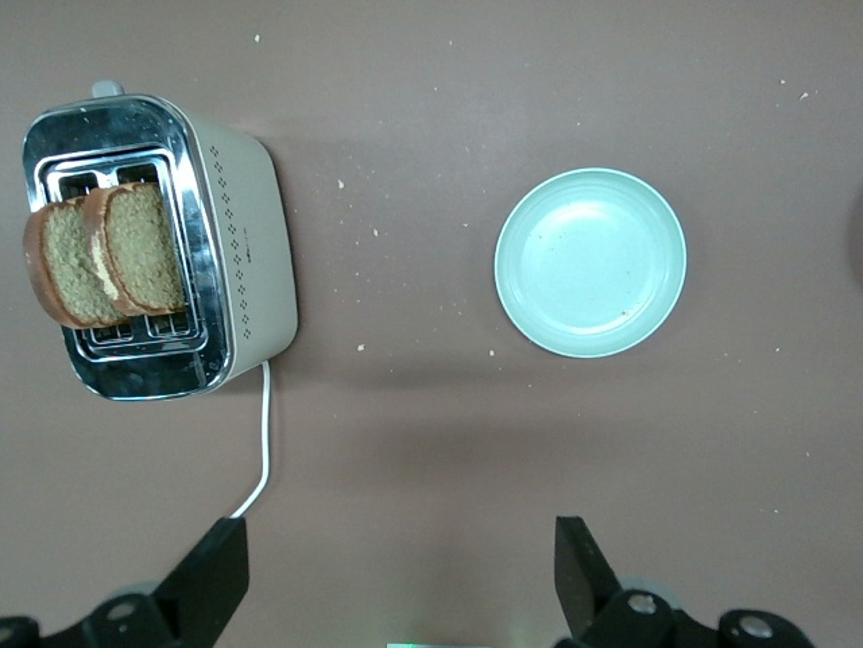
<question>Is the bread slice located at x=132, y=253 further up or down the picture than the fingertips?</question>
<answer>up</answer>
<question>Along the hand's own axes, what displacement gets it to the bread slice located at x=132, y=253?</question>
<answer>left by 8.8 in / up by 3.9 in / forward by 9.6 in</answer>
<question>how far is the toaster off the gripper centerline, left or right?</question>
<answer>left by 9.5 in</answer>
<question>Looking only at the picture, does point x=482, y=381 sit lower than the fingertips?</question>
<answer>no</answer>
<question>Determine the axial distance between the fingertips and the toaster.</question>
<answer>around 10.2 in</answer>
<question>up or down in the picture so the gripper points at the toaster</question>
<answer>up</answer>
